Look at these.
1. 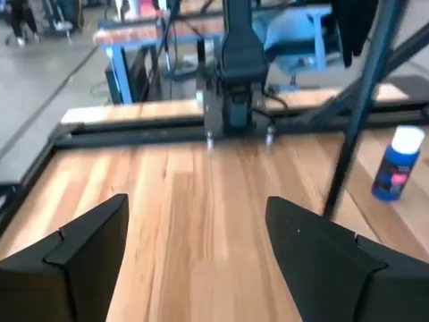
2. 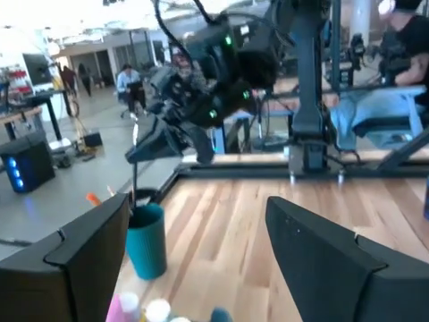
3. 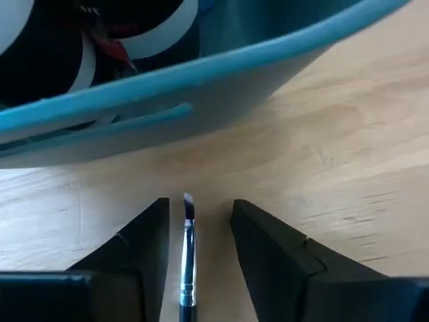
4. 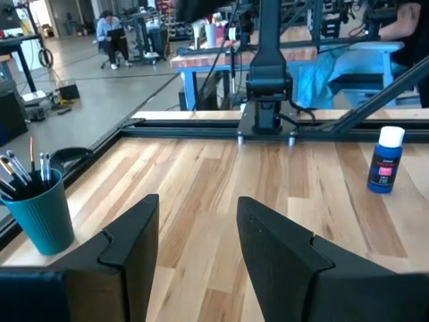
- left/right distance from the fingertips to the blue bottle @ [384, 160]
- right 11.6 inches
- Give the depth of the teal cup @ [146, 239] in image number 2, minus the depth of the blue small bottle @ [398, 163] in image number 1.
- 3.7 inches
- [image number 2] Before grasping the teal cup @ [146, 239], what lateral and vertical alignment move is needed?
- left 2.0 inches, down 8.1 inches
